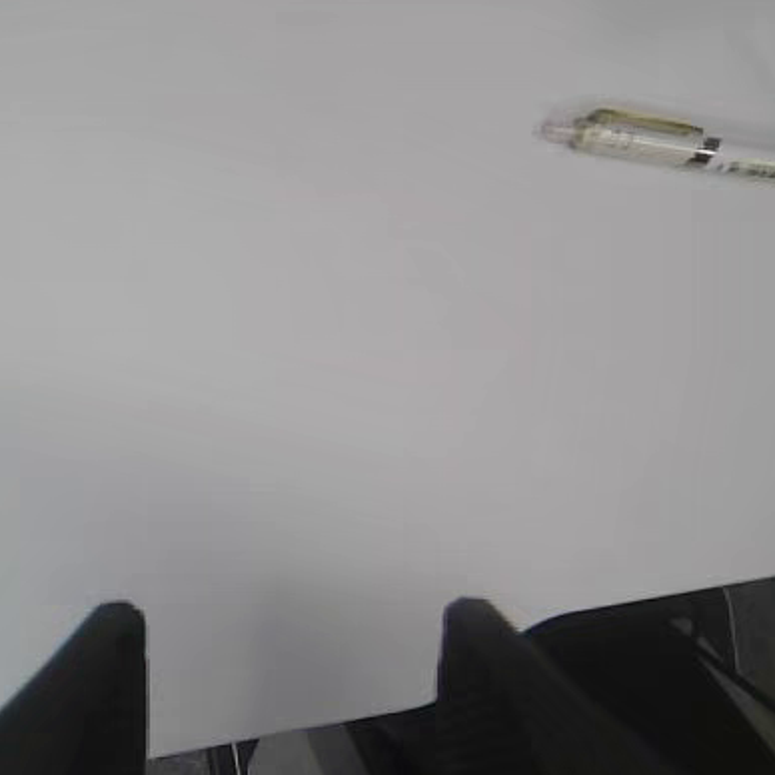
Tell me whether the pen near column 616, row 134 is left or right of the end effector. right
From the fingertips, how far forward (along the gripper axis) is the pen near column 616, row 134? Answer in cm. approximately 26.1 centimetres
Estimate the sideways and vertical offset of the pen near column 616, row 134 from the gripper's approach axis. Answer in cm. 11.5 centimetres right; 3.9 centimetres up
